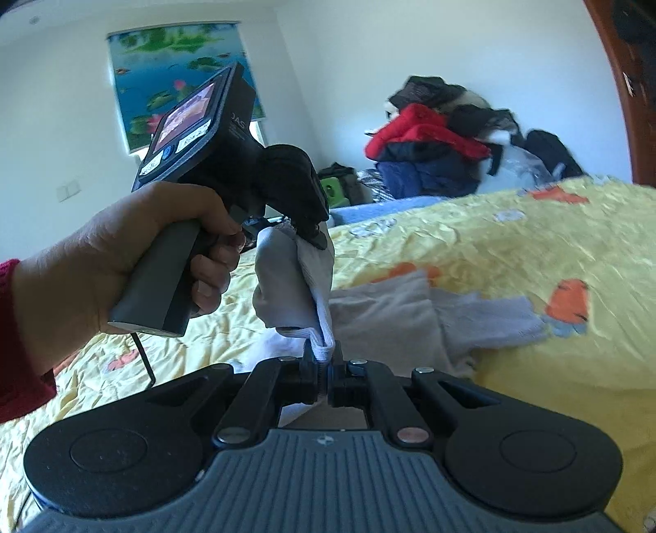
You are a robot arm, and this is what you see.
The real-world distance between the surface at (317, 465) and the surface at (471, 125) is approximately 177 cm.
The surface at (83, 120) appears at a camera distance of 148 cm.
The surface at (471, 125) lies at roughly 138 cm from the camera.
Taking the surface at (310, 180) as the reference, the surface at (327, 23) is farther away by 186 cm.
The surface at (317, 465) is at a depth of 5 cm.
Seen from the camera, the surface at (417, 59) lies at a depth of 176 cm.
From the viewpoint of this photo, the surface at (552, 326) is 20 cm away.
